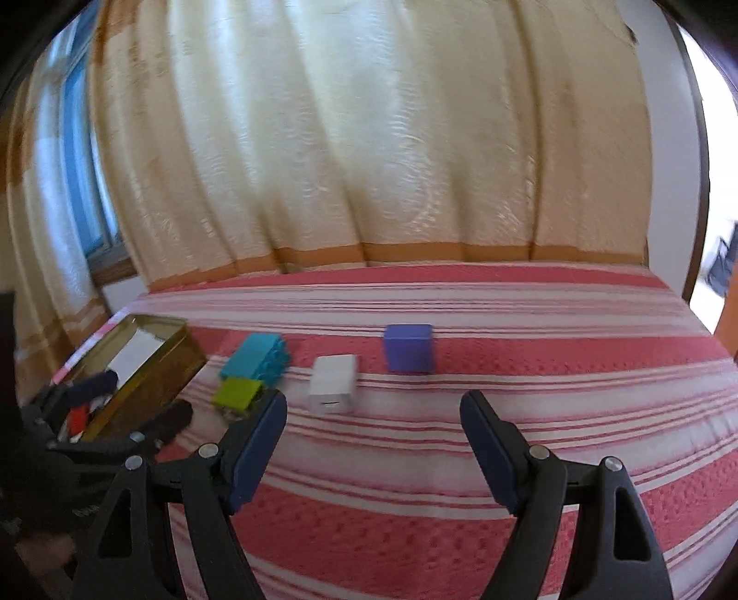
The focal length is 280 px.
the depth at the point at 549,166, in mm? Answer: Approximately 289 millimeters.
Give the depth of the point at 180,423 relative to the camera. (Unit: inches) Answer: Around 5.0 inches.
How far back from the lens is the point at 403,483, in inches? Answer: Maybe 6.1 inches.
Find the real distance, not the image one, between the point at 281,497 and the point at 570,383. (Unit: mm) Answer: Somewhere around 239 millimeters.
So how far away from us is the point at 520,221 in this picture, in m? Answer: About 0.360 meters from the camera.
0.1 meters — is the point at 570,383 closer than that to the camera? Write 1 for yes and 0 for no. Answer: 0
